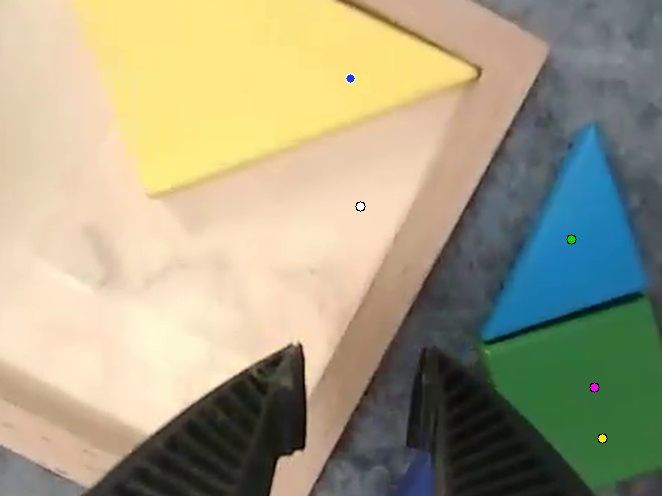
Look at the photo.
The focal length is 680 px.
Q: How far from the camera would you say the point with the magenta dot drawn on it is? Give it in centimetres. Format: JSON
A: {"result_cm": 14}
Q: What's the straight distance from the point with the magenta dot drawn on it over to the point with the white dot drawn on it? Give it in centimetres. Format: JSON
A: {"result_cm": 6}
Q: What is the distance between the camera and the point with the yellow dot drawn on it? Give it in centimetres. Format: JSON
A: {"result_cm": 14}
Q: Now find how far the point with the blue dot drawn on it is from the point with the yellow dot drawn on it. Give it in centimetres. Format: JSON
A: {"result_cm": 9}
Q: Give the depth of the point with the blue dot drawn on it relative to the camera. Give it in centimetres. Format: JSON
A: {"result_cm": 13}
